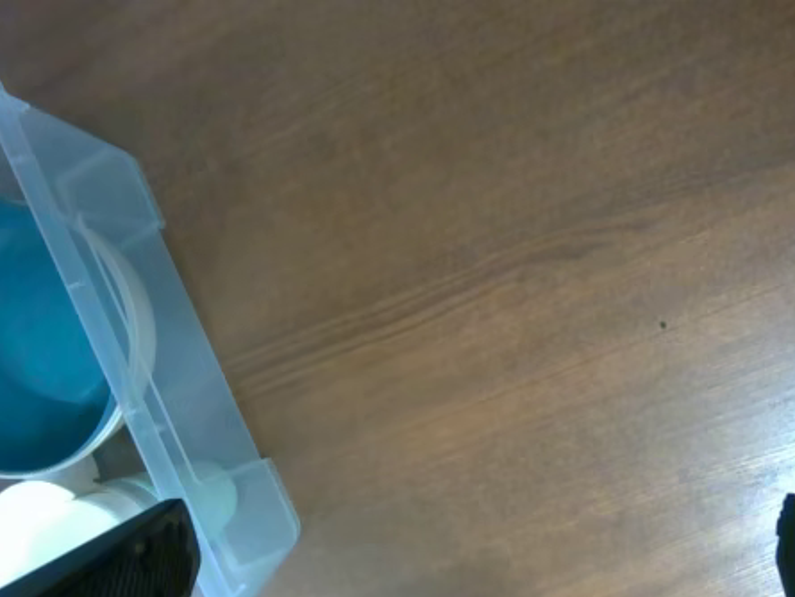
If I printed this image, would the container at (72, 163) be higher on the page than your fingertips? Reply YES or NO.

YES

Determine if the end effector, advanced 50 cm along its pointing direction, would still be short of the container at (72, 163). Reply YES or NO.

NO

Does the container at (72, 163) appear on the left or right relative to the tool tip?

left

